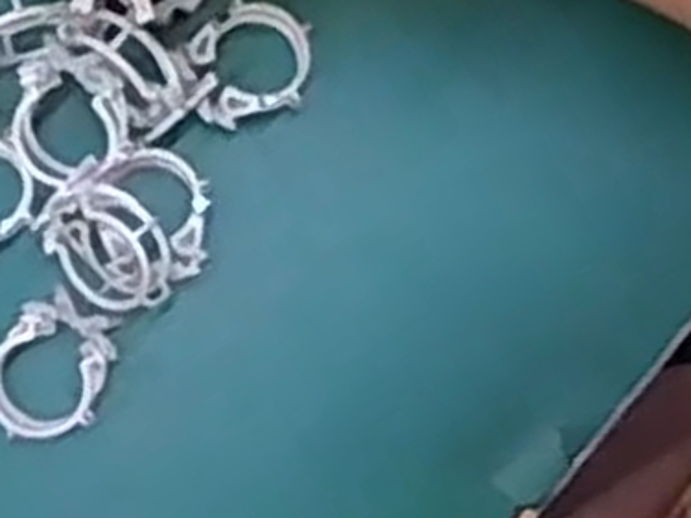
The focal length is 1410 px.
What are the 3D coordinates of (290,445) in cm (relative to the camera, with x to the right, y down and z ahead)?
(-1.3, 4.2, 31.9)

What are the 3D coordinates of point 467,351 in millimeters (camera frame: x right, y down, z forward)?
(28, 21, 322)

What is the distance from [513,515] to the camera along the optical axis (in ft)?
1.046

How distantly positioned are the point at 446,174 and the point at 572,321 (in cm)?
4.5

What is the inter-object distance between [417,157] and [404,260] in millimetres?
24

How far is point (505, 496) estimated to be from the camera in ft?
1.045

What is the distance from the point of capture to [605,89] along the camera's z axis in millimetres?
329

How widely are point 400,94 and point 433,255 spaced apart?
0.038 m

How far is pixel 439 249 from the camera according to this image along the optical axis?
326mm

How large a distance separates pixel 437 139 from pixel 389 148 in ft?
0.038

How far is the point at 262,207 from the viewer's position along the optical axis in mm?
320

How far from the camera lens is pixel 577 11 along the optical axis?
33.0 centimetres

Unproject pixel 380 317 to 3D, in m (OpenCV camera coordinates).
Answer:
(0.008, 0.013, 0.321)

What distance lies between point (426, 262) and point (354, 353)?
27mm

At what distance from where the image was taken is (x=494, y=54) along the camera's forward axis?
0.330 m

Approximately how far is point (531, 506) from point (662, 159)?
0.281ft

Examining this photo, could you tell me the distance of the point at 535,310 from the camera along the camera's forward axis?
0.325m

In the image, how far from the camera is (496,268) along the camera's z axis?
327mm
